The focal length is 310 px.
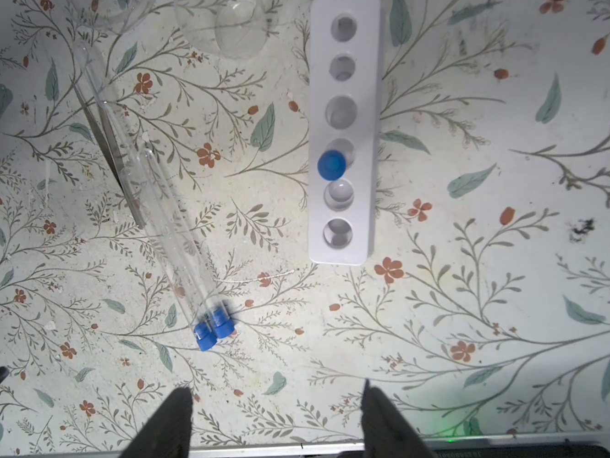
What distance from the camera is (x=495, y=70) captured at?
20.4 cm

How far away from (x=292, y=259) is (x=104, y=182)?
179 mm

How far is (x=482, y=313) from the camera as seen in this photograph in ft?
0.77

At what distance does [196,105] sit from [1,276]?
28.0 centimetres

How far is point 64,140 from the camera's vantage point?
25.7 cm

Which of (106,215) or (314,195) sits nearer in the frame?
(314,195)

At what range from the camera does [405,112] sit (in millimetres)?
216

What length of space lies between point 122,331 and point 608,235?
38.6 cm

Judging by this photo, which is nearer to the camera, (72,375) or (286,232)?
(286,232)

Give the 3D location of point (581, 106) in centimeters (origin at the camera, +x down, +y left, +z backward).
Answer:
(-6.9, -16.6, -20.2)

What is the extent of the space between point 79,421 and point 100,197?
240 mm

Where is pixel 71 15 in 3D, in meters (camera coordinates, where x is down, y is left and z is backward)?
(-0.163, 0.191, -0.235)

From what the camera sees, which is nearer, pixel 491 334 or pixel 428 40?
pixel 428 40

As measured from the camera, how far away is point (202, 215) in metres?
0.25

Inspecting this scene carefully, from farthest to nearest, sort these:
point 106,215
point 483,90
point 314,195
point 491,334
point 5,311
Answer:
point 5,311 → point 106,215 → point 491,334 → point 483,90 → point 314,195

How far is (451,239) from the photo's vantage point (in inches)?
8.94

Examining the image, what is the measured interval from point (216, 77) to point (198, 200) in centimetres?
9.0

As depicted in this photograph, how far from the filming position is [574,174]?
20.9 centimetres

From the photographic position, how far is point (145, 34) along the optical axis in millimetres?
230

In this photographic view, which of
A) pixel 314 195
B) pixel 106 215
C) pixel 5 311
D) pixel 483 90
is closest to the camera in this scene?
pixel 314 195

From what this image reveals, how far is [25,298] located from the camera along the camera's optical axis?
297 mm

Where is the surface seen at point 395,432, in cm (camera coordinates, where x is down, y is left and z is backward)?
(4.6, -2.1, -7.7)

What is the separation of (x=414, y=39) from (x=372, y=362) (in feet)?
0.72
